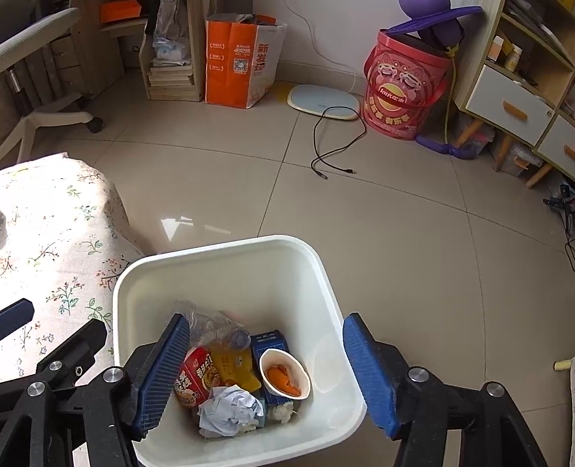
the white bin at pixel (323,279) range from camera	286 millimetres
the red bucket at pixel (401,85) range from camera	773 millimetres
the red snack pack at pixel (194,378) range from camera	347 millimetres
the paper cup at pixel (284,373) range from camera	383 millimetres
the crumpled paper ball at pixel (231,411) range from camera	311 millimetres
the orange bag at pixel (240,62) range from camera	811 millimetres
